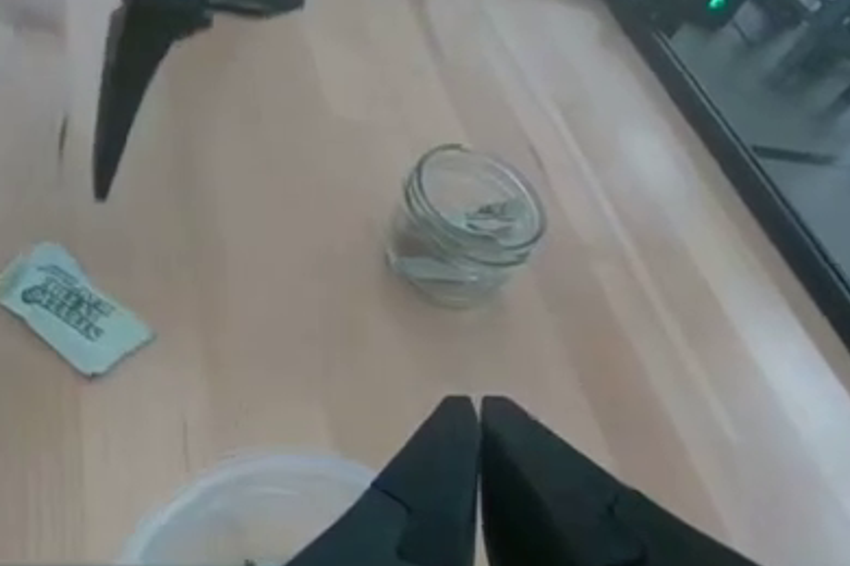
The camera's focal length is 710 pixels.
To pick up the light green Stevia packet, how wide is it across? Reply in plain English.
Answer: It measures about 2.8 cm.
